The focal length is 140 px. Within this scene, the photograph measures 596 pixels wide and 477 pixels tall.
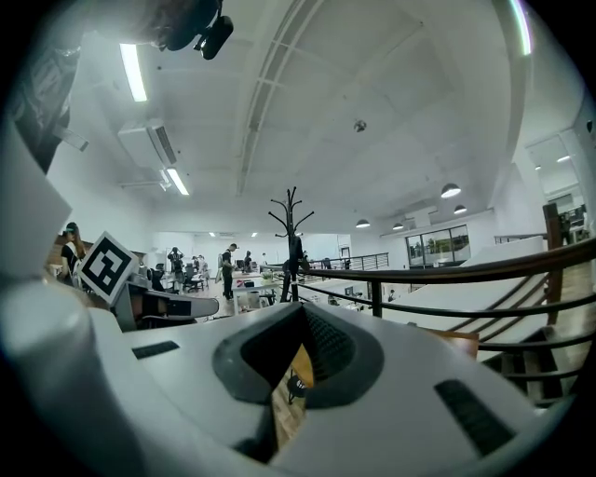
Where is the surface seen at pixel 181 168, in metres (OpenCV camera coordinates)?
(-3.030, -1.660, 2.662)

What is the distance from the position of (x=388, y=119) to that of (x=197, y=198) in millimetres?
5705

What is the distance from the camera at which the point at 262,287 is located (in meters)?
2.147

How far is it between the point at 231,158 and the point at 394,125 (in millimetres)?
3725

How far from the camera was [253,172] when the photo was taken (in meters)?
3.697

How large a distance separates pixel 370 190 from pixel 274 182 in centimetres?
349.6

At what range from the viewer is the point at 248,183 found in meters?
4.219

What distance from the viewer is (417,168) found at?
3.432 meters

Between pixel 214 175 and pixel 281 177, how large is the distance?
194.9 centimetres

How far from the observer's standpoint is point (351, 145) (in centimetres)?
291.2

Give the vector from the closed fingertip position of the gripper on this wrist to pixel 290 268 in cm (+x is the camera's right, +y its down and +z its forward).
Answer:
(-8.7, 20.4, 93.0)

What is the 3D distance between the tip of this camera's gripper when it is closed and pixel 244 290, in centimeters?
231.3

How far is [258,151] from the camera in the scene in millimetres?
2933

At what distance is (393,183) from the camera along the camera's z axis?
14.438 feet

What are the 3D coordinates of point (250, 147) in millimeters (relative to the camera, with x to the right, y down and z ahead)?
(-1083, -1828, 2581)

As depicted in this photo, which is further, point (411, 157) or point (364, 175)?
point (364, 175)

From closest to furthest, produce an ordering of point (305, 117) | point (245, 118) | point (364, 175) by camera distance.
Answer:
point (245, 118)
point (305, 117)
point (364, 175)

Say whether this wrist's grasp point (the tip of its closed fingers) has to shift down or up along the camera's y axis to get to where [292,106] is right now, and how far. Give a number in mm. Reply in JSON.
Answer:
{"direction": "up", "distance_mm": 2264}

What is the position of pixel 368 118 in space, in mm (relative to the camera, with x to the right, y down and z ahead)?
(1289, -2274, 2141)

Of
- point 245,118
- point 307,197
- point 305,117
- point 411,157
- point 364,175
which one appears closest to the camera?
point 245,118

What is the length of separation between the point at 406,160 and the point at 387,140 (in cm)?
113.8

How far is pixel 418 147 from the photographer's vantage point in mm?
2638

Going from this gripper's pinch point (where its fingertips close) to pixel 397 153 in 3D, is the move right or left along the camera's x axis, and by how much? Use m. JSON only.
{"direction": "right", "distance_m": 2.511}

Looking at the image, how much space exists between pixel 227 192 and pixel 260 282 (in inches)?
138.85

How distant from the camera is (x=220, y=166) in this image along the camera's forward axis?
120.12 inches

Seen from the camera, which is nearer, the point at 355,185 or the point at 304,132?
the point at 304,132
